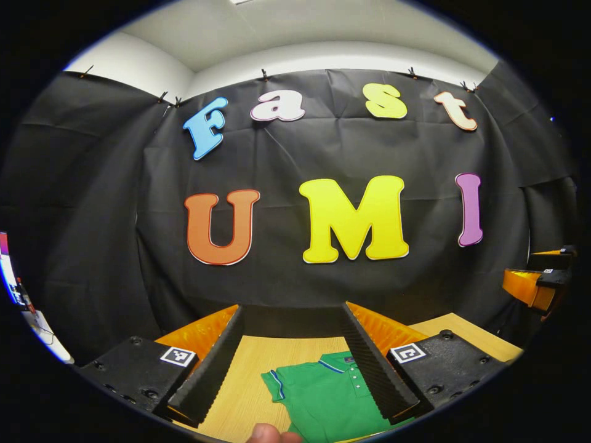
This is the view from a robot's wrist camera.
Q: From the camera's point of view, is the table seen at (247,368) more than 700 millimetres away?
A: Nope.
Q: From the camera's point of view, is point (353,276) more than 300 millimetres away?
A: Yep.
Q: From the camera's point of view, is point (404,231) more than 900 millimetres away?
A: Nope.
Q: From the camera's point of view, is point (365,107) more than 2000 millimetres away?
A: Nope.
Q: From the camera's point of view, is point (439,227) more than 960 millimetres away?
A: Nope.
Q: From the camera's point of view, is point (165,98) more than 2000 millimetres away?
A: Nope.
